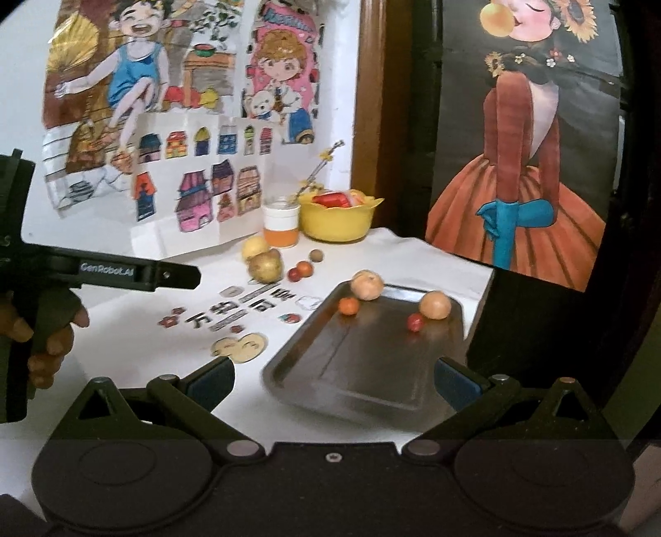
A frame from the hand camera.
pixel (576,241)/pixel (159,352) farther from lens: pixel (576,241)
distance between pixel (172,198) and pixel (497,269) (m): 0.939
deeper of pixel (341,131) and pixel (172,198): pixel (341,131)
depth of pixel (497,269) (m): 0.917
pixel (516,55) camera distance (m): 0.614
